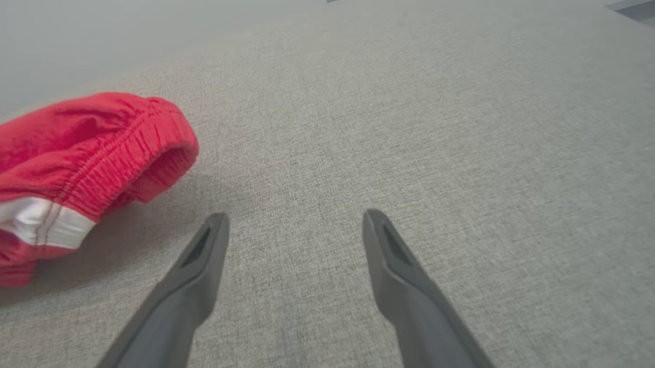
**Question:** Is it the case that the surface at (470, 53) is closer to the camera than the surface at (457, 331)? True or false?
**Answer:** False

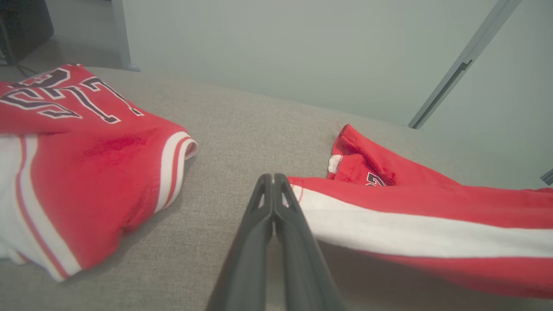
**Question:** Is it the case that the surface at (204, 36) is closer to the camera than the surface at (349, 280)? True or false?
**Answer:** False

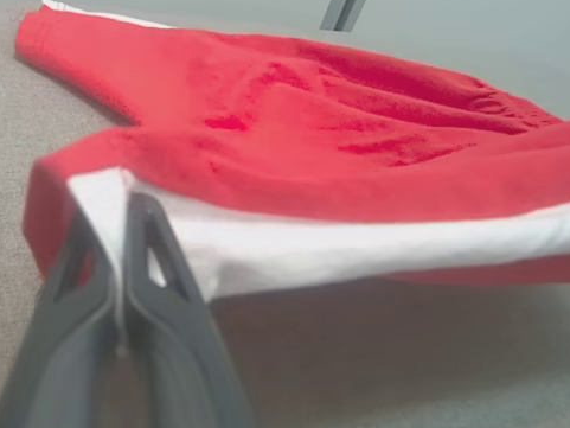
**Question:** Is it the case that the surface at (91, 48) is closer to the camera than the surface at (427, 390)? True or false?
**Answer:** False

